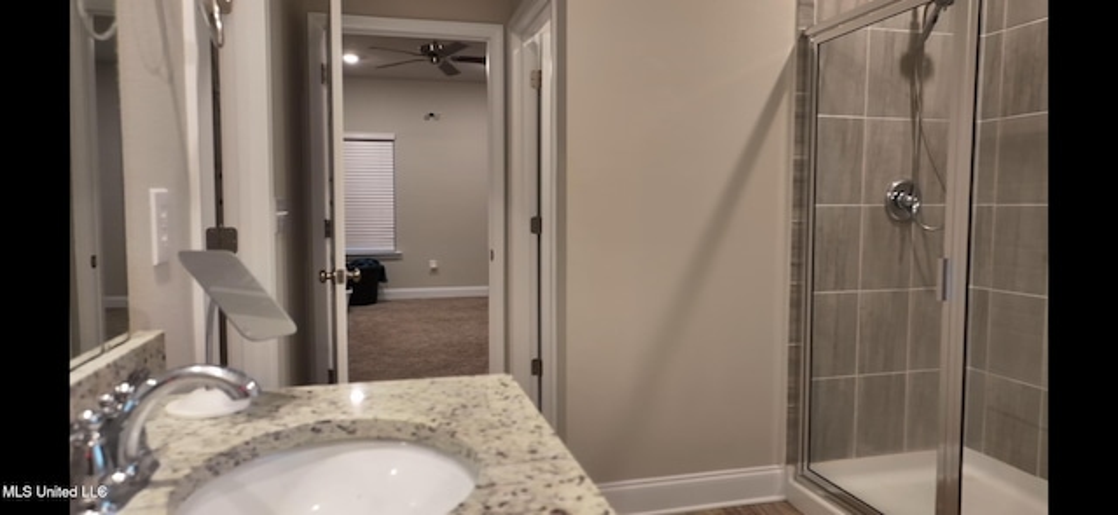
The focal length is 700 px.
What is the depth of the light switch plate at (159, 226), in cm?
128.8
